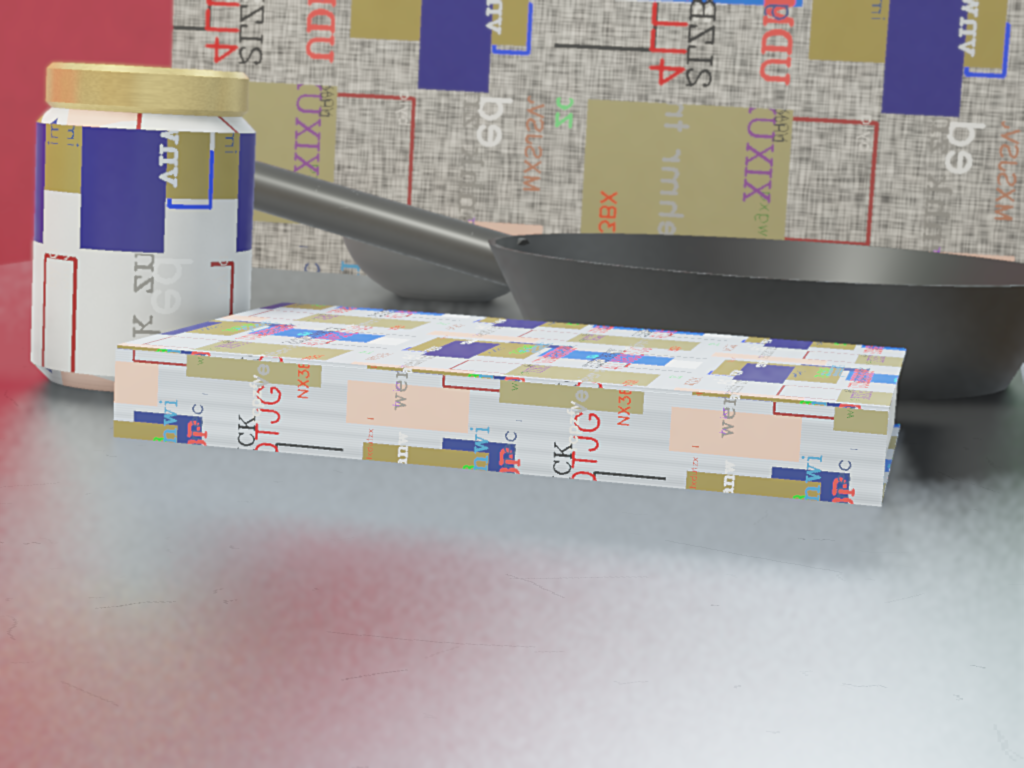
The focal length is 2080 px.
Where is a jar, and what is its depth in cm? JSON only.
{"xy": [137, 211], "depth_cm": 67.7}
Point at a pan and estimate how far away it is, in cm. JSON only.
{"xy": [917, 319], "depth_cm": 75.1}
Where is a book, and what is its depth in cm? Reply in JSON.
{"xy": [523, 399], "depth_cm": 57.5}
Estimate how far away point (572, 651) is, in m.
0.394
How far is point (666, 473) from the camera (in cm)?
56.9
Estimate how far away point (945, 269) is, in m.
0.930
